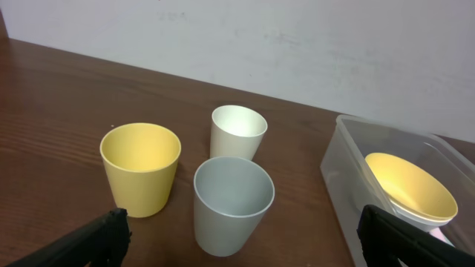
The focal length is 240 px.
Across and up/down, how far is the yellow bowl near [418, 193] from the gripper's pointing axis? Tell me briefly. Go 26.4 centimeters to the right and 16.0 centimeters down.
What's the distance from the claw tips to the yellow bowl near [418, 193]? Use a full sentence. The gap between the jaw tips and the yellow bowl near [418, 193] is about 37.1 centimeters.
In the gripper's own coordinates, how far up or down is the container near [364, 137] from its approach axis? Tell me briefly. Move the gripper 10.1 centimeters down.
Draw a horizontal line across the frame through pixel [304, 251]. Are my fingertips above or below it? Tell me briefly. In the frame, the fingertips are above pixel [304, 251].
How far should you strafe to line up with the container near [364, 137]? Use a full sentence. I need to move sideways to line up with the container near [364, 137], and the move is 20.0 centimeters to the right.
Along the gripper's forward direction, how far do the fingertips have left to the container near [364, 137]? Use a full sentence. Only counting the approach direction, the container near [364, 137] is forward of the fingertip plane by 27.2 centimeters.
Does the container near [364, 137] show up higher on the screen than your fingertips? Yes.
